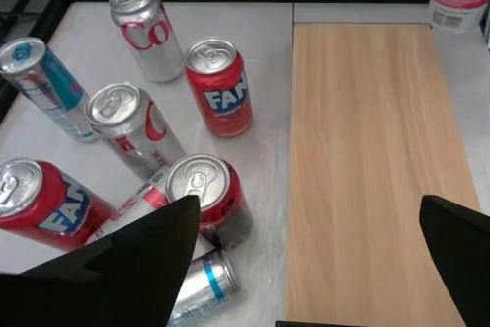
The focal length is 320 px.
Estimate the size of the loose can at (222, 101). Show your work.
Real span ≈ 12.3 cm
Edges: (207, 39), (232, 137)
Apparent span = √((232 − 207)² + (137 − 39)²) = 101 px
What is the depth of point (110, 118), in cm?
30.1
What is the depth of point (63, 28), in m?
0.555
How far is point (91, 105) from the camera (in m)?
0.309
